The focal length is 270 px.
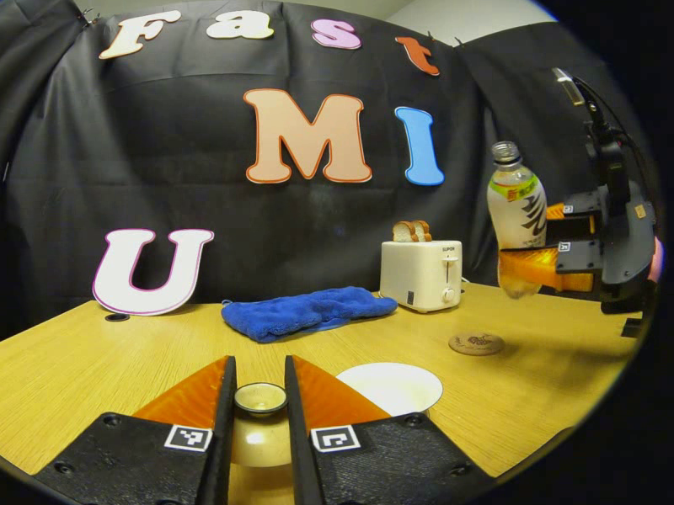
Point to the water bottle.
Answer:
[515,213]

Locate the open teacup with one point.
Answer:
(262, 400)

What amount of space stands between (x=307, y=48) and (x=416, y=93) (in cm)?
41.5

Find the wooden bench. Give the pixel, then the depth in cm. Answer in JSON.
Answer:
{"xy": [61, 369], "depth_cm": 15.9}

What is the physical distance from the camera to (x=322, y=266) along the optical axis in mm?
737

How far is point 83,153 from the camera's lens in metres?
0.42

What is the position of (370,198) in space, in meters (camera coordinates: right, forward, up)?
(0.100, 0.755, 0.172)

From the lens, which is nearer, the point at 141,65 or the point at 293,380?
the point at 293,380

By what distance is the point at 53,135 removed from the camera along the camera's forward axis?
1.164 ft

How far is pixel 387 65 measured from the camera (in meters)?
0.75

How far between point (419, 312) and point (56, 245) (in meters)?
0.91

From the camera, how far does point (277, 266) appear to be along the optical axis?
27.51 inches

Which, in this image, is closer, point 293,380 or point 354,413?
point 354,413

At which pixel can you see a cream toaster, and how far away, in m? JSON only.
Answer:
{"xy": [421, 273], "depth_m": 0.554}

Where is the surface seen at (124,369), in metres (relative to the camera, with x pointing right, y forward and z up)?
(-0.238, 0.219, -0.169)

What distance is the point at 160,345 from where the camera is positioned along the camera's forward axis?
31.4cm

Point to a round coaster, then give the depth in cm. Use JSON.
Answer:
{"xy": [476, 343], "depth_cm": 35.3}

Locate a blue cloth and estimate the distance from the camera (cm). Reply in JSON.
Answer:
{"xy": [305, 311], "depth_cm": 45.2}

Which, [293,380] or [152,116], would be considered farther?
[152,116]

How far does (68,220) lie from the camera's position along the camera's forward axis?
422 mm

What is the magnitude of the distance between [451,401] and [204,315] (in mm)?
490

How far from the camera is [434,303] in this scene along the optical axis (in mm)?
544

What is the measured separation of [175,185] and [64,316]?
45.8 centimetres
